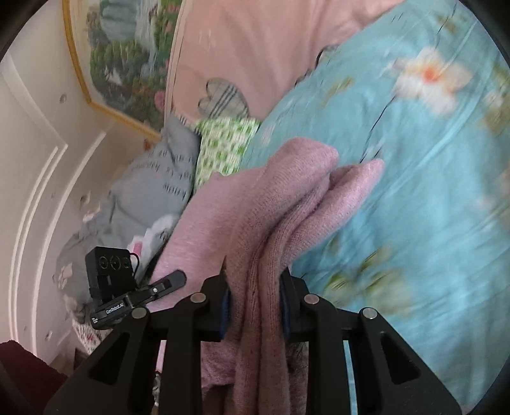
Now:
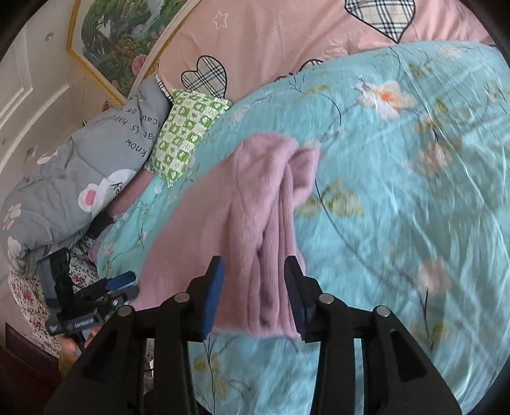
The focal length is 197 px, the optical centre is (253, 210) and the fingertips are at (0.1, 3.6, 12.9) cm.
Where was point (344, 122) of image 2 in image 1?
[385, 132]
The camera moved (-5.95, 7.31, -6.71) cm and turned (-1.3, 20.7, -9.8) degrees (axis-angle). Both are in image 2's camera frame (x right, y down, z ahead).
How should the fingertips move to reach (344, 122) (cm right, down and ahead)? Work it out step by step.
Match in image 1: (385, 132)
Lens distortion: too large to triangulate
Estimated depth ≈ 26.5 cm
Right of the camera ≈ 14.5 cm
Down from the camera ≈ -13.9 cm
Offset = (right, down, depth) − fingertips = (14.5, -13.9, 26.5) − (0.1, 3.6, 12.9) = (14.4, -17.5, 13.6) cm
Between the fingers? no
